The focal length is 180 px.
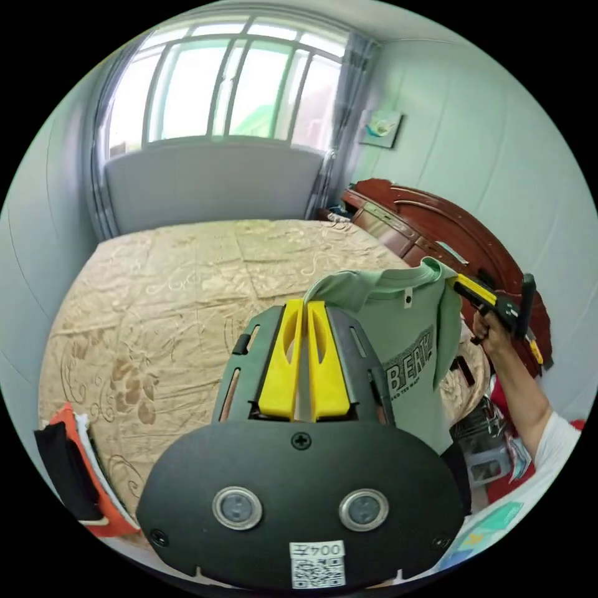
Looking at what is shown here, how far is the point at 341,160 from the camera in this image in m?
1.765

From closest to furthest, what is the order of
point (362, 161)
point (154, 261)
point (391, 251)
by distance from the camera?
1. point (154, 261)
2. point (391, 251)
3. point (362, 161)

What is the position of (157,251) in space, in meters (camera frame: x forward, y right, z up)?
(0.813, -0.869, 0.317)

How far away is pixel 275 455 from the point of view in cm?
4.3

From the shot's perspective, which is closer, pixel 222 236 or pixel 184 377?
pixel 184 377

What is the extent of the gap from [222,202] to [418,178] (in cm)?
200.5

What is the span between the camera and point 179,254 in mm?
837

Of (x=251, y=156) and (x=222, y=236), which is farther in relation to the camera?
(x=251, y=156)

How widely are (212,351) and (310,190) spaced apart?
223.3 centimetres

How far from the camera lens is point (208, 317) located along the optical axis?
616mm

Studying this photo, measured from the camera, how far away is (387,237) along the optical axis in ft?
4.441

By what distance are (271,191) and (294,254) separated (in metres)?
1.316

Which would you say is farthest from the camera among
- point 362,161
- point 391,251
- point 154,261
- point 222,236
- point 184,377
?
point 362,161

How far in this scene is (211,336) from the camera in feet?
1.871

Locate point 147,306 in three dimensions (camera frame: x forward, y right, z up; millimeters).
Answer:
(565, -648, -9)

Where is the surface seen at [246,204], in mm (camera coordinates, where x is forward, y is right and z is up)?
(1787, -643, 1162)

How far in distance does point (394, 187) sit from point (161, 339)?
2064 mm

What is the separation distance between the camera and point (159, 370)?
0.430m

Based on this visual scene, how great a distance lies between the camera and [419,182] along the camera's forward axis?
112.5 centimetres

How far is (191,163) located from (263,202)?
956mm

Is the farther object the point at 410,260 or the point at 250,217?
the point at 250,217

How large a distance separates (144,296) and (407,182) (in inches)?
83.67

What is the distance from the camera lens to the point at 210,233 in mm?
1046
